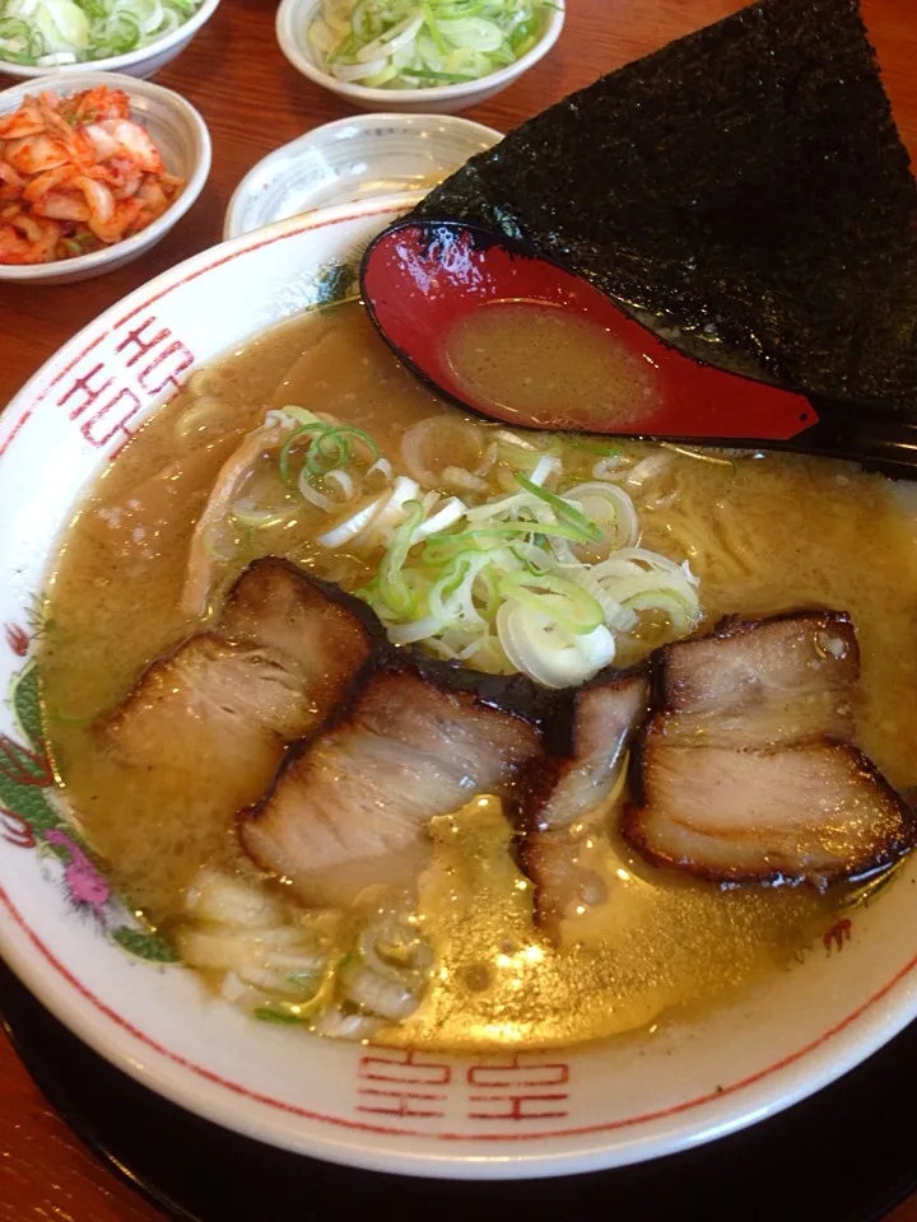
Q1. How far is the small white dish at pixel (353, 166) located from the chopped green onion at pixel (554, 600)?
A1. 19.8 cm

Q2. Distance from the point at (33, 964) to the sliced chashu pork at pixel (382, 787)?
A2. 7.4 cm

Q3. Find out if the chopped green onion at pixel (554, 600) is farther than 34 cm from the camera
A3. no

Q4. How far is the point at (841, 584) away from the point at (233, 716)?
A4. 14.3 cm

Q5. what is distance of the small white dish at pixel (353, 166) to the camera
A5. 39.1 cm

Q6. Given 59 cm, is the sliced chashu pork at pixel (382, 787) nearer the camera than that?
A6. yes

Q7. What's nearer the camera in this picture, the point at (33, 964) or the point at (248, 609)?
A7. the point at (33, 964)

